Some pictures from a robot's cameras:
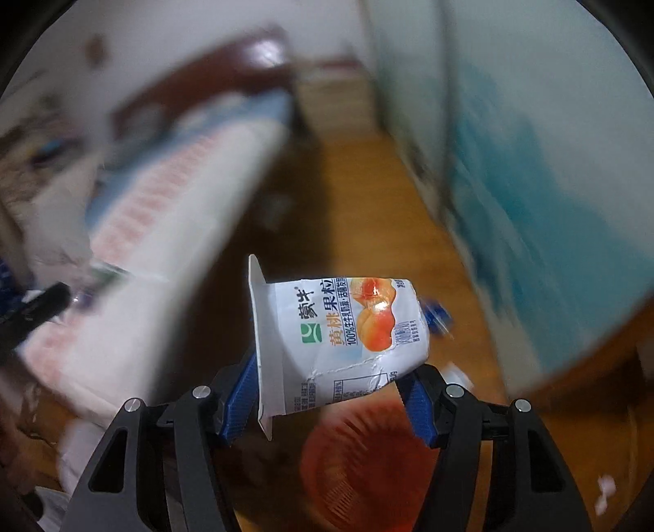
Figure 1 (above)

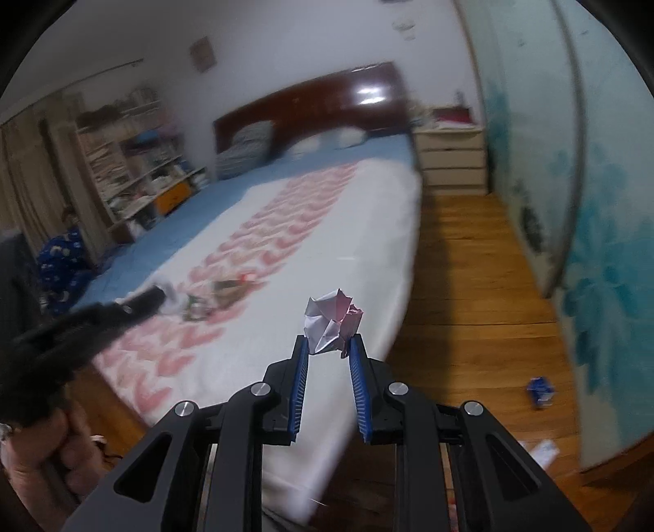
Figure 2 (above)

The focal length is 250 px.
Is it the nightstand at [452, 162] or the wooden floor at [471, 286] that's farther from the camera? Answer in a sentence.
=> It's the nightstand.
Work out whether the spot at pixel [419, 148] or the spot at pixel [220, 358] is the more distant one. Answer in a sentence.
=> It's the spot at pixel [419, 148].
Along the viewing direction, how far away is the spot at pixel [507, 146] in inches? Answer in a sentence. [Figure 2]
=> The camera is 41.3 in from the spot at pixel [507, 146].
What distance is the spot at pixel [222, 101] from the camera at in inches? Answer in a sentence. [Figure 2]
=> The depth is 73.5 in.
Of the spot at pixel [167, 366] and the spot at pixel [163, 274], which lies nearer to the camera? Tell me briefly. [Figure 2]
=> Looks like the spot at pixel [167, 366].
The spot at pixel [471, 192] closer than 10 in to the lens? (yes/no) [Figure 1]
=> No
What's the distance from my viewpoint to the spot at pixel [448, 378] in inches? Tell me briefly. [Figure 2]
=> Around 27.5 in.
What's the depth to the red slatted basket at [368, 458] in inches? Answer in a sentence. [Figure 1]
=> It's roughly 19.3 in from the lens.
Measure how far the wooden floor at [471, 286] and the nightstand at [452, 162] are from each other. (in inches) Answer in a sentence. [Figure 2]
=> They're about 39.8 in apart.
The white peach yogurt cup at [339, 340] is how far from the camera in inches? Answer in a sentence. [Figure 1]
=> It's about 3.3 in away.
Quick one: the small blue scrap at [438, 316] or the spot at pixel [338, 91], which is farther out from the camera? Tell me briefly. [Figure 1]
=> Farther: the spot at pixel [338, 91]
